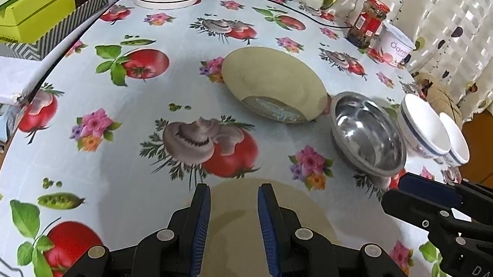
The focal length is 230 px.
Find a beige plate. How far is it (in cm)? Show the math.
Location: (274, 83)
Edges: (224, 60), (323, 108)
Apparent size = √((323 − 224)² + (108 − 60)²) = 110 px
Physical size ≈ 14.7 cm
Distance = focal length × physical size ÷ apparent size = 230 × 14.7 ÷ 110 = 30.7 cm
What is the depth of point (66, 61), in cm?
26.3
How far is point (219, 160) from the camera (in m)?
0.232
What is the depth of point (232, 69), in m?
0.296
